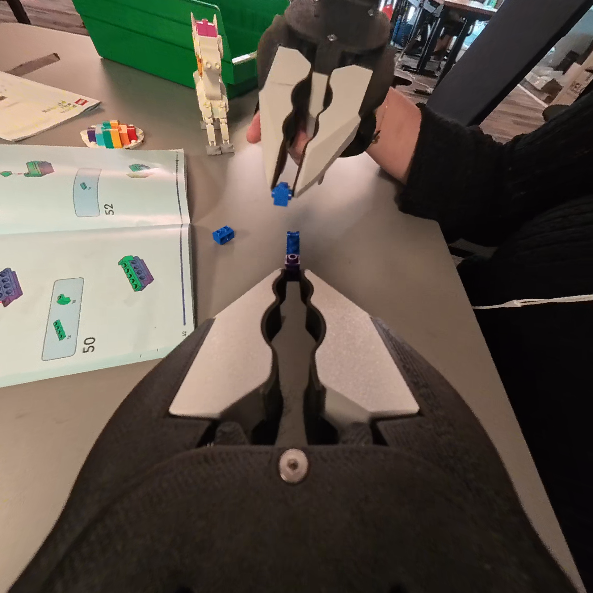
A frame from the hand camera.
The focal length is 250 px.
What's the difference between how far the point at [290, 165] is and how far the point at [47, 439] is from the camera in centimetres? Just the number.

18.7

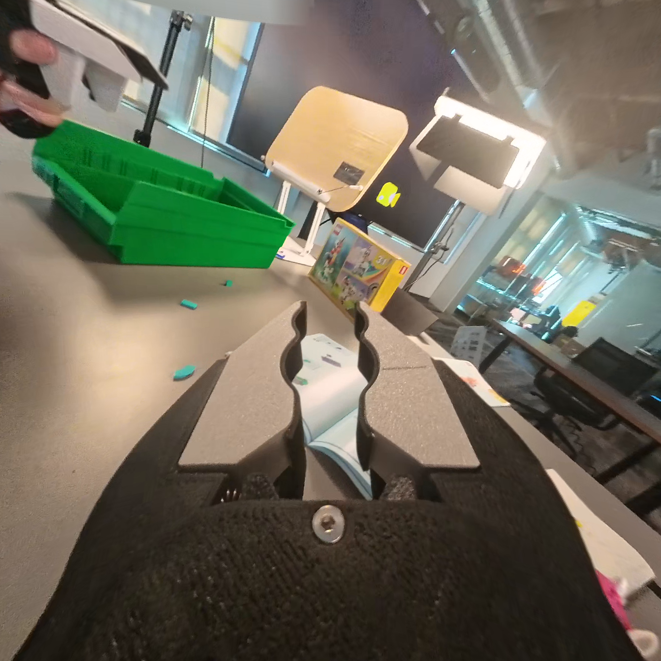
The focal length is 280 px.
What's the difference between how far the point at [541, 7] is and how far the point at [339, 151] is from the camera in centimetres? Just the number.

191.1

